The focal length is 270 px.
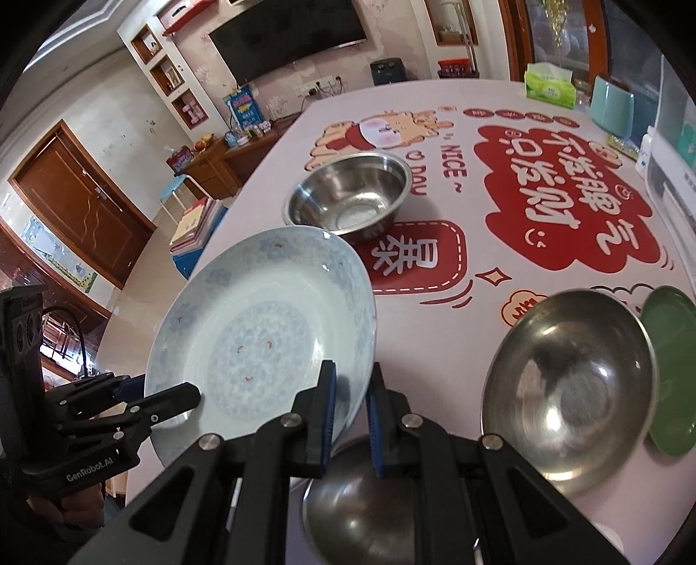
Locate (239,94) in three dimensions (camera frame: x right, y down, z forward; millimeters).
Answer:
(-911, -1703, 1582)

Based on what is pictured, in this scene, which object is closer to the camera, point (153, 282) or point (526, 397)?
point (526, 397)

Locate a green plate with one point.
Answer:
(670, 365)

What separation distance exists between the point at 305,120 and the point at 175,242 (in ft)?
2.288

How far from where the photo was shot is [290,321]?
0.521ft

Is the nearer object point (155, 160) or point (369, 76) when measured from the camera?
point (369, 76)

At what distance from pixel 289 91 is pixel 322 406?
2315mm

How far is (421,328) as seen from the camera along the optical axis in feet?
0.727

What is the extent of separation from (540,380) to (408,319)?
0.417 feet

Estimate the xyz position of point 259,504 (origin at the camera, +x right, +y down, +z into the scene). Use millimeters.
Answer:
(-19, 44, 42)

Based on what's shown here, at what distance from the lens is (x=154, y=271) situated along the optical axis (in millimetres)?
2029

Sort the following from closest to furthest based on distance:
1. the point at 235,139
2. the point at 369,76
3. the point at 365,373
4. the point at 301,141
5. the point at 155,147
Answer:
the point at 365,373
the point at 301,141
the point at 369,76
the point at 235,139
the point at 155,147

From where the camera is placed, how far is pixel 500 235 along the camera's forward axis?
0.787 feet

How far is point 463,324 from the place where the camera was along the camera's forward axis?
0.211m

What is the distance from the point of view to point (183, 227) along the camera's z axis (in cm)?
90.3

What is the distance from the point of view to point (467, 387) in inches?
7.26

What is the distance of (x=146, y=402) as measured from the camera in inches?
4.73

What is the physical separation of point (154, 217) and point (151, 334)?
6.114ft
